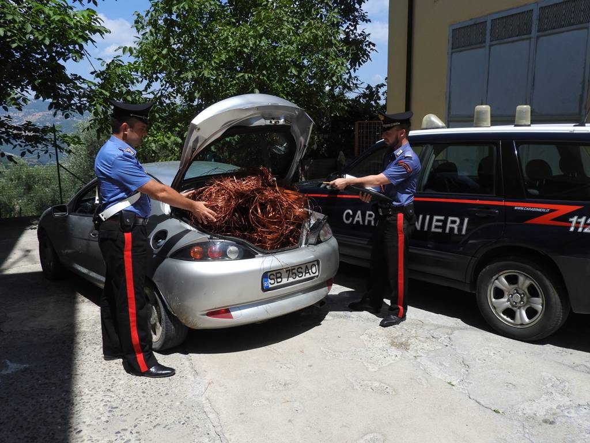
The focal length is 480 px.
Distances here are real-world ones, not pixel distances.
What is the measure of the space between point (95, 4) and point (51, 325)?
7.73 meters

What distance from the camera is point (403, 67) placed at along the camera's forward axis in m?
10.5

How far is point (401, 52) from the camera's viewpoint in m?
10.5

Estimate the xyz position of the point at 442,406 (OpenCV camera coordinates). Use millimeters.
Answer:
(917, 1146, 3006)

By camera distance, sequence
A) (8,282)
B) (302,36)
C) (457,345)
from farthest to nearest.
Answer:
1. (302,36)
2. (8,282)
3. (457,345)

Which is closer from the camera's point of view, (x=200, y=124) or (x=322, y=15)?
(x=200, y=124)

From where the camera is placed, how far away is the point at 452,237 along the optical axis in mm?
4238

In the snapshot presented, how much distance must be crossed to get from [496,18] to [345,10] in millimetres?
7619

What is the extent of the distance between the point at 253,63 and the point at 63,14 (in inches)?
127

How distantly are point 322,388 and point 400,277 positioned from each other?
143cm

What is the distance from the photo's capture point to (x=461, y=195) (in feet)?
13.8

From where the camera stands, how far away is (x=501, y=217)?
3906 mm

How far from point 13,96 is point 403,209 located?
8.03 meters

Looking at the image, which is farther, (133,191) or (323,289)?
(323,289)

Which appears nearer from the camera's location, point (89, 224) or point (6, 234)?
point (89, 224)

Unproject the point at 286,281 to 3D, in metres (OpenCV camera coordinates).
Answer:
(-0.06, 0.45, 3.68)

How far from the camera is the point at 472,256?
410cm

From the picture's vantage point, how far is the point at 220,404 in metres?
3.04

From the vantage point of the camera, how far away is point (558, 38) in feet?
25.3

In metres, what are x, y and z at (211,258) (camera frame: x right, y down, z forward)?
(-0.59, 0.26, 3.41)

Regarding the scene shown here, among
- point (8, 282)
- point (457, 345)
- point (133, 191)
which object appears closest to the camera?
point (133, 191)

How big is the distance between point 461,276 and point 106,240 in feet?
9.51

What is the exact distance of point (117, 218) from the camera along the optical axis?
3303 millimetres
